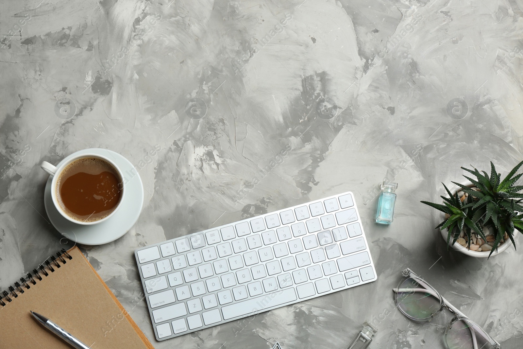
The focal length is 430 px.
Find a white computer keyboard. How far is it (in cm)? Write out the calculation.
Pixel: (253, 265)
Edges: (147, 296), (364, 235)
Apparent span = sqrt((364 - 147)^2 + (296 - 235)^2) = 225 px
Physical span ≈ 27.8 cm
Distance from the camera = focal length * physical span / apparent span = 430 * 27.8 / 225 = 53.1 cm
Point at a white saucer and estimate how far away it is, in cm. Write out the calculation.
Pixel: (112, 222)
Edges: (63, 235), (140, 178)
Apparent span = sqrt((140 - 63)^2 + (235 - 178)^2) = 96 px
Physical span ≈ 11.4 cm
Distance from the camera = focal length * physical span / apparent span = 430 * 11.4 / 96 = 51.1 cm
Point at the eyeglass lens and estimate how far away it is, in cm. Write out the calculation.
Pixel: (417, 301)
Edges: (398, 287), (435, 313)
Apparent span = sqrt((435 - 398)^2 + (313 - 287)^2) = 45 px
Physical span ≈ 5.7 cm
Distance from the camera = focal length * physical span / apparent span = 430 * 5.7 / 45 = 54.5 cm
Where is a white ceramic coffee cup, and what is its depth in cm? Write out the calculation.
Pixel: (57, 176)
Edges: (40, 166), (123, 200)
Apparent span = sqrt((123 - 40)^2 + (200 - 166)^2) = 90 px
Physical span ≈ 10.0 cm
Distance from the camera = focal length * physical span / apparent span = 430 * 10.0 / 90 = 47.8 cm
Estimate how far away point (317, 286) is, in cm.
53.0
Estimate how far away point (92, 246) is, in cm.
53.2
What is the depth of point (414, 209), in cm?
56.0
